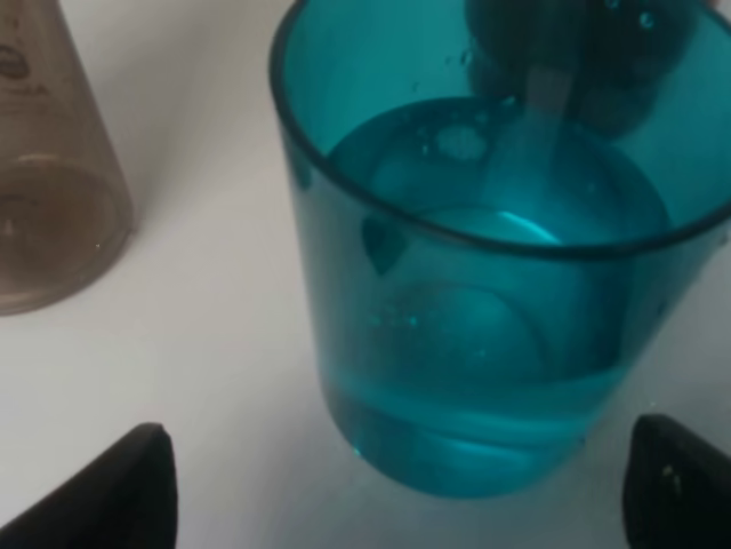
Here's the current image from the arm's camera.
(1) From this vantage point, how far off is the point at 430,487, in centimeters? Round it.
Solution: 15 cm.
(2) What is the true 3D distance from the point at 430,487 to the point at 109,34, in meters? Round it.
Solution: 0.20 m.
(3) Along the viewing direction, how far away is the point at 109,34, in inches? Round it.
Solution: 10 in.
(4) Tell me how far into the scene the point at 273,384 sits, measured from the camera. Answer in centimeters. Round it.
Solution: 17 cm.
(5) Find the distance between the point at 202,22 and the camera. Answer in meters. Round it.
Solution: 0.26 m.
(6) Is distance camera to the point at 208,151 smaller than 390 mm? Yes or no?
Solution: Yes.
